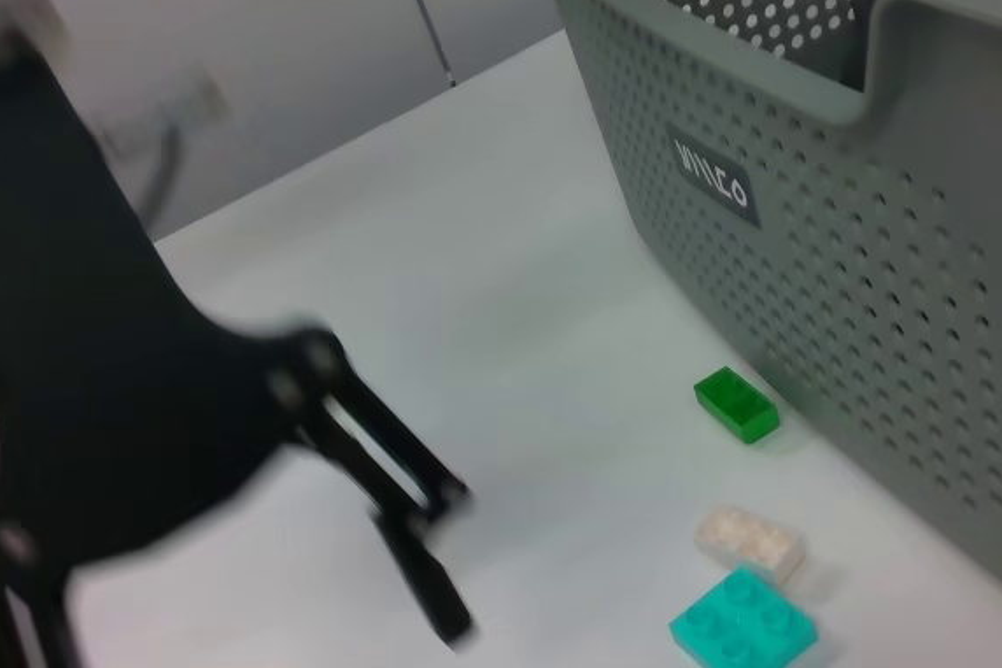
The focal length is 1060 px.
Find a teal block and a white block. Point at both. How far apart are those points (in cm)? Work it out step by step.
Teal block: pixel (743, 635), depth: about 31.8 cm
White block: pixel (747, 544), depth: about 34.5 cm
Gap in the image plane: about 2.4 cm
Depth gap = 34.5 - 31.8 = 2.7 cm
Distance = sqrt(gap in the image plane^2 + depth gap^2) = sqrt(2.4^2 + 2.7^2) = 3.6 cm
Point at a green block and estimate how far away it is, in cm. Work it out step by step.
Pixel: (738, 405)
Opposite edges: (719, 422), (754, 387)
Apparent size = sqrt((754 - 719)^2 + (422 - 387)^2) = 49 px
Real size: about 1.8 cm
Distance from the camera = focal length * real size / apparent size = 1060 * 1.8 / 49 = 38.9 cm
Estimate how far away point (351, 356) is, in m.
0.52
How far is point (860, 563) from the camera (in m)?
0.33
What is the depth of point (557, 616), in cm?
35.9
